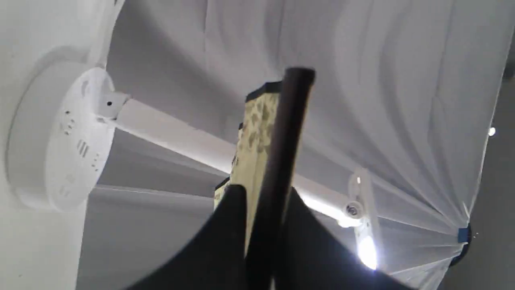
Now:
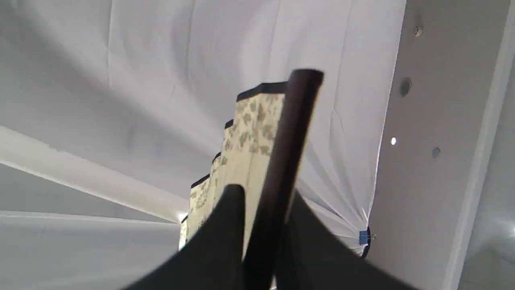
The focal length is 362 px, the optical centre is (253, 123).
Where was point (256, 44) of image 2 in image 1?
[350, 26]
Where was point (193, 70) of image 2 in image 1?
[284, 55]
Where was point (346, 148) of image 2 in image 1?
[447, 136]
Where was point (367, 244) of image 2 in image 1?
[467, 242]
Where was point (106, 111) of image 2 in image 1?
[203, 96]
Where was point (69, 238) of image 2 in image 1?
[170, 213]
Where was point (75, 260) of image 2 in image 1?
[175, 234]
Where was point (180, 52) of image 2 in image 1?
[272, 37]
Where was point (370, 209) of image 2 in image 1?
[473, 204]
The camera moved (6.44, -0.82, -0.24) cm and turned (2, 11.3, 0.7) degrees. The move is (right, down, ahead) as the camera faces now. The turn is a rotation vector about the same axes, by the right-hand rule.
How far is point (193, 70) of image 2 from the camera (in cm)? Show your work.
Same point in image 1: (284, 55)
Lens distortion: small
Corrected for the turn = (284, 55) rotated by (-2, -11.3, -0.7) degrees = (212, 68)
Shift in x = 212 - 193 = 19 px
Pixels from centre = 212 - 253 = -41 px
Depth = (focal length * move right - pixels from centre * move ahead) / shift = (362 * 6.44 - (-41) * (-0.24)) / 19 = (2331.28 - 9.84) / 19 = 2321.44 / 19 = 122.2 cm
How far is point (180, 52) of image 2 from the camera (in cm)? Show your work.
Same point in image 1: (272, 37)
Lens distortion: small
Corrected for the turn = (272, 37) rotated by (-2, -11.3, -0.7) degrees = (199, 50)
Shift in x = 199 - 180 = 19 px
Pixels from centre = 199 - 253 = -54 px
Depth = (focal length * move right - pixels from centre * move ahead) / shift = (362 * 6.44 - (-54) * (-0.24)) / 19 = (2331.28 - 12.96) / 19 = 2318.32 / 19 = 122.0 cm
